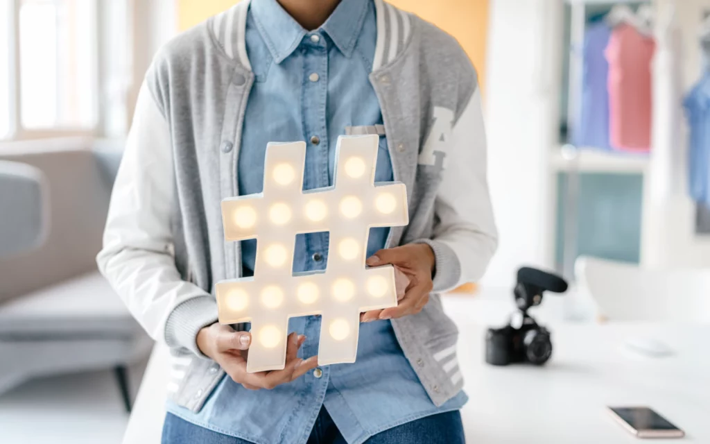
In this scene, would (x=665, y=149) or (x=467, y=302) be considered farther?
(x=467, y=302)

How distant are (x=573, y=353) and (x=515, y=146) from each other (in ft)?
9.86

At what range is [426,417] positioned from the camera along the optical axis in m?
0.96

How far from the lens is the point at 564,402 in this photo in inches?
49.7

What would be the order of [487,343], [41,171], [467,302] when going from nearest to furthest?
[487,343] → [41,171] → [467,302]

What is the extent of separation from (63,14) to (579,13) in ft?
8.79

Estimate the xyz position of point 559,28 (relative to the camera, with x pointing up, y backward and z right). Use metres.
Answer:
(1.17, -4.34, 1.23)

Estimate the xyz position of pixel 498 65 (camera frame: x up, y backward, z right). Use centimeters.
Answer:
(96, -442, 88)

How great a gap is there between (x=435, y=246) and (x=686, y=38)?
3.82 m

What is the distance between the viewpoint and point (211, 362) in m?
1.00

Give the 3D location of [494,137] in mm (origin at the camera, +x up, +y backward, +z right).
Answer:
(518, -4441, 855)

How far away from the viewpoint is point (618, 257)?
455cm

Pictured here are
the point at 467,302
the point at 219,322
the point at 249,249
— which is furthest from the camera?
the point at 467,302

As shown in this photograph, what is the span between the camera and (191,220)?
1027 millimetres

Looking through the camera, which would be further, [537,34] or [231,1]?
[537,34]

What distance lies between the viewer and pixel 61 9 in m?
3.85

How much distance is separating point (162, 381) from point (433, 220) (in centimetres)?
61

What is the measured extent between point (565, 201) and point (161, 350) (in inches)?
136

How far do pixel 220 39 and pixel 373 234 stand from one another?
36cm

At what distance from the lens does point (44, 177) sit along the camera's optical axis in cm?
272

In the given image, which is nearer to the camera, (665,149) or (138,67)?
(665,149)

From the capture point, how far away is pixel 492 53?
174 inches

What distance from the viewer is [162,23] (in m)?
4.37
